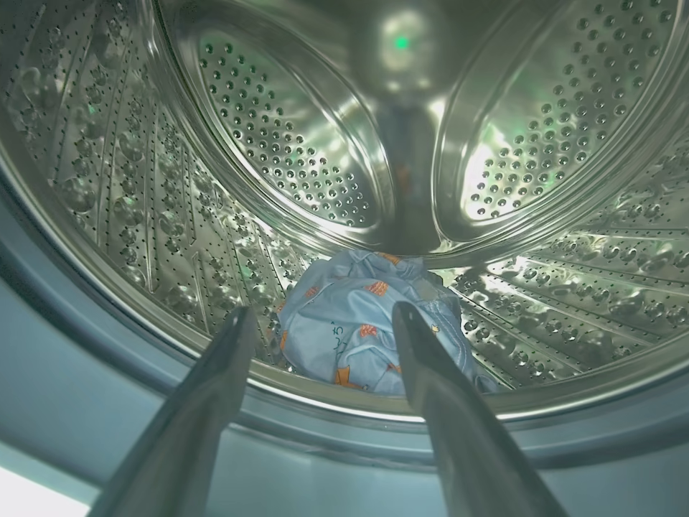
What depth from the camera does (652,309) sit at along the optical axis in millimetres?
262

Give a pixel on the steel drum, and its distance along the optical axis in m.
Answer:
(276,143), 0.402 m

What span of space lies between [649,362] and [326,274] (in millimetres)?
224

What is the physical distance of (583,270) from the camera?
33.1 cm

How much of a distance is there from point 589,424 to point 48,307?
0.263 meters

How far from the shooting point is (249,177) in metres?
0.418

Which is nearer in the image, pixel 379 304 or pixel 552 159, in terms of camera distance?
pixel 379 304

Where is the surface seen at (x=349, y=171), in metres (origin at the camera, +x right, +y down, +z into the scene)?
(0.005, -0.104, 0.415)

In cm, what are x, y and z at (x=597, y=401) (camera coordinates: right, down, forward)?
(12.3, 6.9, 17.3)

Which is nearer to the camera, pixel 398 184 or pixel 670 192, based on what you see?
pixel 670 192

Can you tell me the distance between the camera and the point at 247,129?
394 mm

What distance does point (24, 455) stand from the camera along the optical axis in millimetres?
128

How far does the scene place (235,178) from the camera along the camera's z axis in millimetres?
410

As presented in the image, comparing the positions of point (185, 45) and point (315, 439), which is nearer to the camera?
point (315, 439)

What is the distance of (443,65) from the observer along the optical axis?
320 mm

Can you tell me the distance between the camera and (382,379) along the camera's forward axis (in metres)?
0.256

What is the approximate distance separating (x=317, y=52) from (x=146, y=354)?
1.013 feet

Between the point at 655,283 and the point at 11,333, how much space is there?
40.0cm
